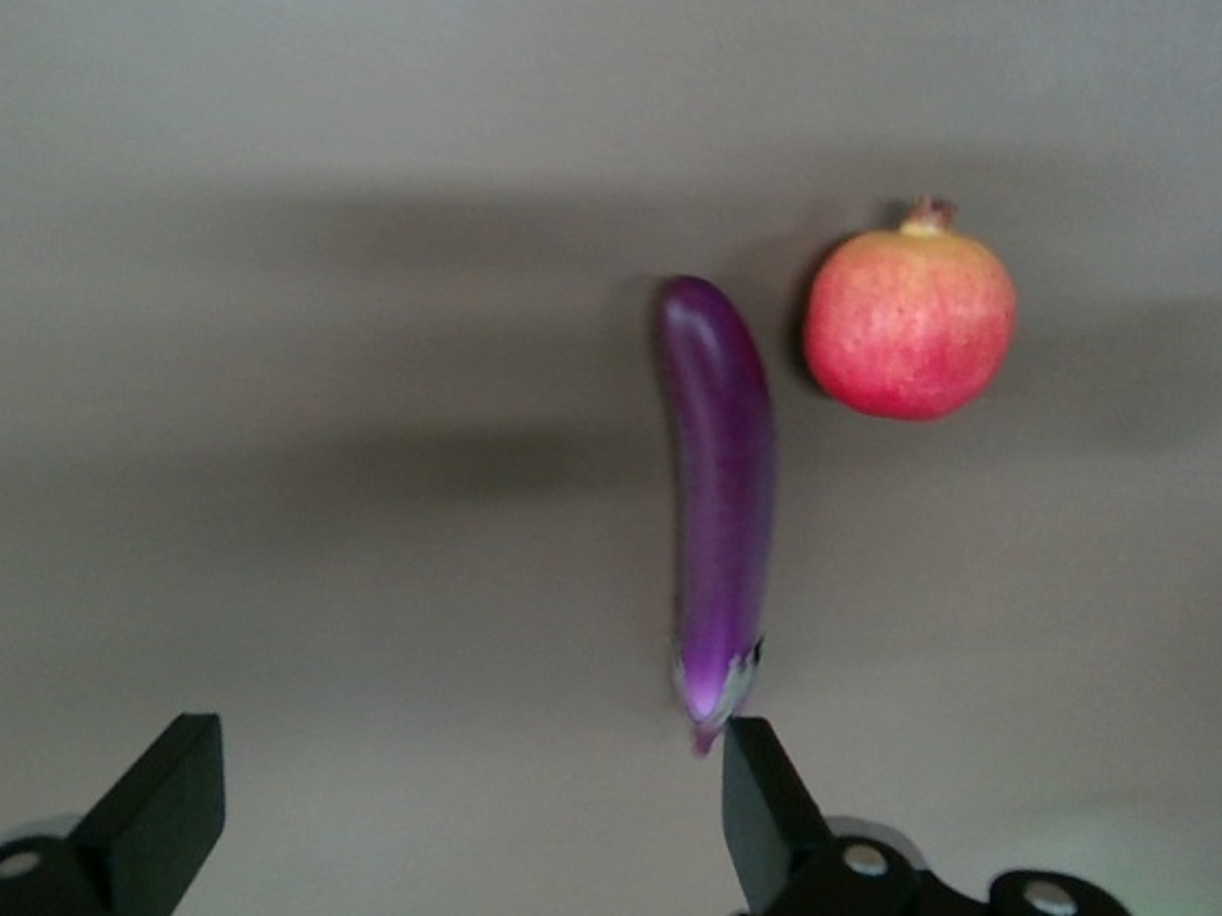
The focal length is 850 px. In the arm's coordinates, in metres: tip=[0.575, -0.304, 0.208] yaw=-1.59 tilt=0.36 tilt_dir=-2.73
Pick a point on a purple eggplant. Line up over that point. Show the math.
Purple eggplant: at (720, 398)
Where the gripper would land: (425, 365)
Error right in the image ≈ 0.116 m
Error up in the image ≈ -0.011 m
Image right, in the arm's axes = (cos(yaw), sin(yaw)) = (cos(-1.59), sin(-1.59)) = (-0.019, -1.000)
Image up, in the arm's axes = (-sin(yaw), cos(yaw)) = (1.000, -0.019)
Move = error right * image right + error up * image up = 0.116 * (-0.019, -1.000) + (-0.011) * (1.000, -0.019) = (-0.013, -0.116) m
Target = tip + move = (0.575, -0.304) + (-0.013, -0.116) = (0.562, -0.420) m
Distance to move = sqrt((-0.013)^2 + (-0.116)^2) = 0.117 m
Already lined up (within 0.02 m)? 0.117 >= 0.02, so no
